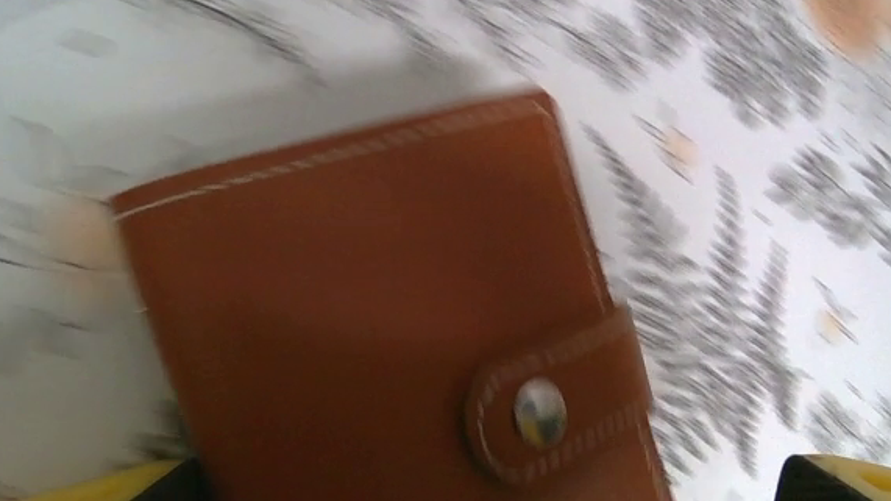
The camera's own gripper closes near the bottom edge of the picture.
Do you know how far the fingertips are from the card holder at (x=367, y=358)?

2.8 cm from the fingertips.

